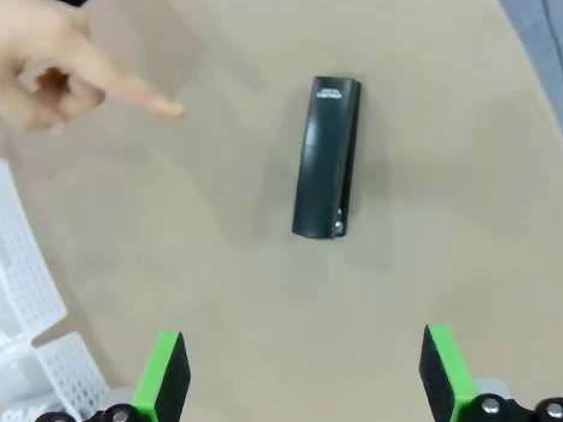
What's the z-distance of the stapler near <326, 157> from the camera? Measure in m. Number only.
0.284
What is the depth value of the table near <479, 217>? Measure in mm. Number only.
305
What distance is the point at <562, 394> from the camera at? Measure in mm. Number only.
302
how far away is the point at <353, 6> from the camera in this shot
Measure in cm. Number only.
30.8
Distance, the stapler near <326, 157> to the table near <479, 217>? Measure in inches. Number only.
5.0
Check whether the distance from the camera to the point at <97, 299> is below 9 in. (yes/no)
No
